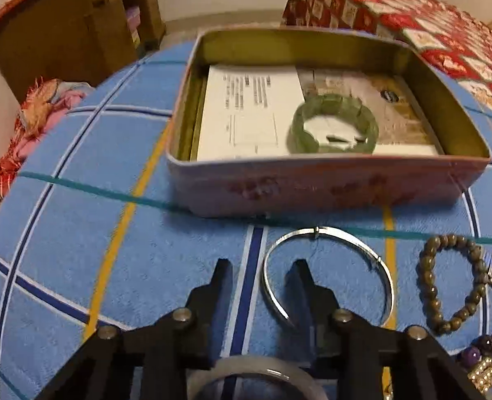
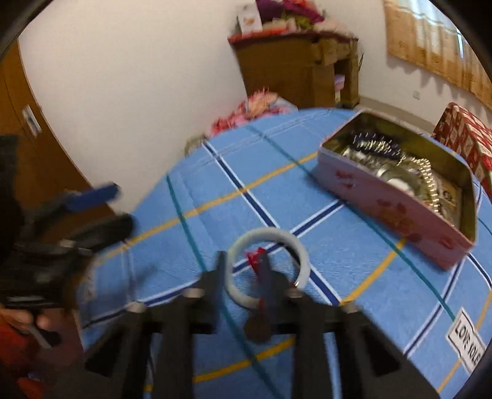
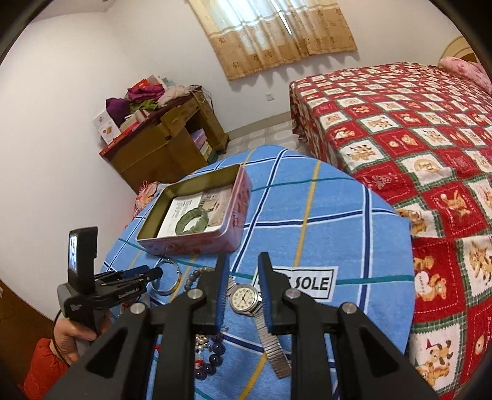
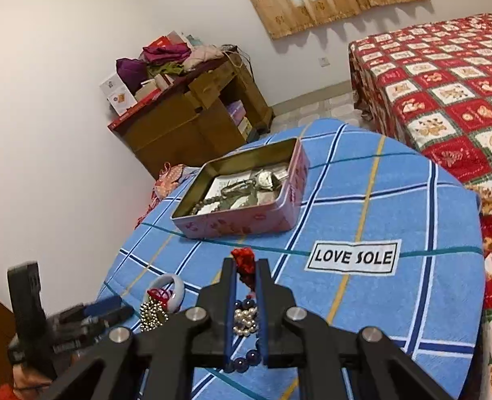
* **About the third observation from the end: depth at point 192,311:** 74 millimetres
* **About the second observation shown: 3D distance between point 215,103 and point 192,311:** 1312 millimetres
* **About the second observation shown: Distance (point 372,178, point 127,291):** 250 millimetres
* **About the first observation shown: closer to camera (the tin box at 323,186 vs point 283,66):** the tin box at 323,186
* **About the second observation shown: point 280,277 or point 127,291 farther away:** point 127,291
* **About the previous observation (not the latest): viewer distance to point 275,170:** 336 millimetres
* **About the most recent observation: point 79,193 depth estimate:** 1138 millimetres
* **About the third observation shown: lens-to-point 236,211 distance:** 269 millimetres
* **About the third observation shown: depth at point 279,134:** 1848 millimetres
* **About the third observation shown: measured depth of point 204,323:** 65 millimetres
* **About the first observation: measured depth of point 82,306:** 113 millimetres
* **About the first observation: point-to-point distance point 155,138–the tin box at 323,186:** 126 millimetres
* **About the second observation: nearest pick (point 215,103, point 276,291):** point 276,291
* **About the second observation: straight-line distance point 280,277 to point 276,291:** 11 millimetres
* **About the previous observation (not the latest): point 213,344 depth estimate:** 165 millimetres
